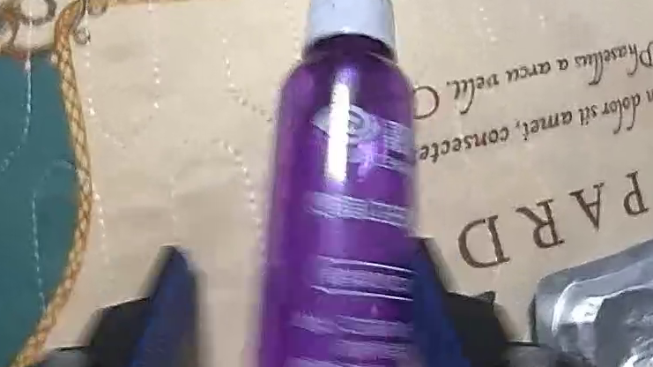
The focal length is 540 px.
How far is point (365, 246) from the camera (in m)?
0.109
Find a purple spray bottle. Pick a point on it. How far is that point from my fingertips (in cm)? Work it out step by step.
Where the fingertips would meet: pixel (300, 265), depth ≈ 13.1 cm
Purple spray bottle: pixel (332, 343), depth ≈ 10.2 cm
Forward = object depth - fingertip depth = 10.2 - 13.1 = -2.9 cm
Right of the fingertips ≈ 0.6 cm
Down from the fingertips ≈ 0.9 cm
Total distance = √(forward² + right² + down²) = √((-2.9)² + 0.6² + 0.9²) = 3.1 cm
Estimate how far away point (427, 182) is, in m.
0.135
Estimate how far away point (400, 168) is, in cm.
11.8
